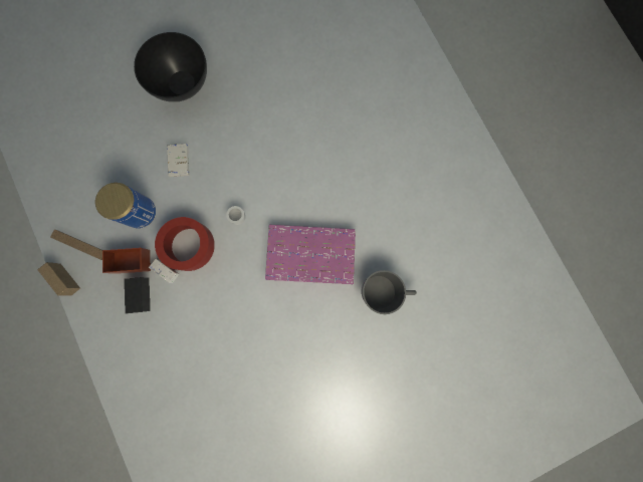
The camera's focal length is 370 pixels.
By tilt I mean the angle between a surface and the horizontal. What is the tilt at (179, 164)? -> 0 degrees.
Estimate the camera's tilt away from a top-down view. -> 8 degrees.
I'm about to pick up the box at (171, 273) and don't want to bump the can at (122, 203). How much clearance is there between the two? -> 79 millimeters.
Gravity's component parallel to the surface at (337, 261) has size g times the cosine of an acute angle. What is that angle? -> 90 degrees.
